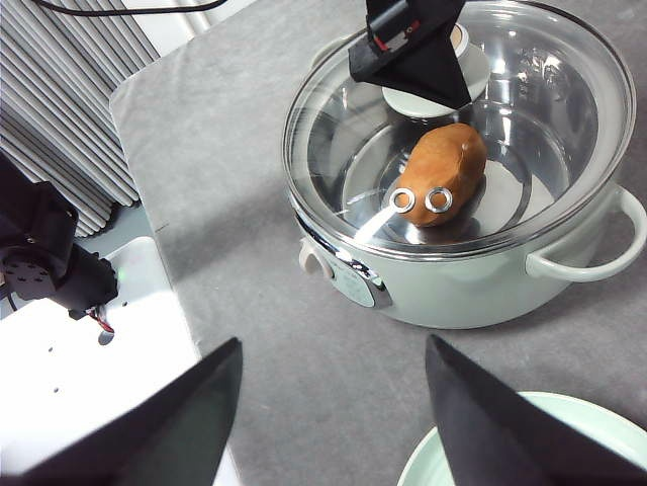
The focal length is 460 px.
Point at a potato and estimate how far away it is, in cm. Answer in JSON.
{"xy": [448, 157], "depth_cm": 35.0}
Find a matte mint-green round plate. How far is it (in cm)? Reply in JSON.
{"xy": [428, 468], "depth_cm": 32.6}
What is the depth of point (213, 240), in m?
0.509
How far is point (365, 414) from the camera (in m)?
0.371
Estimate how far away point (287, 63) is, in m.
0.629
